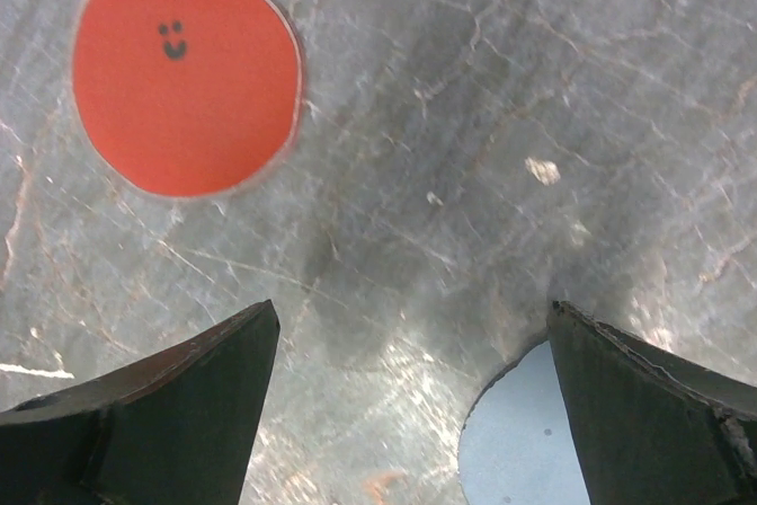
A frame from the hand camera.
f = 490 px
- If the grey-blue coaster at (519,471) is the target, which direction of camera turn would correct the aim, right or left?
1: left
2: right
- 2
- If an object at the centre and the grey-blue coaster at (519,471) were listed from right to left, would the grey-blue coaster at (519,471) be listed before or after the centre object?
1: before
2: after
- 1
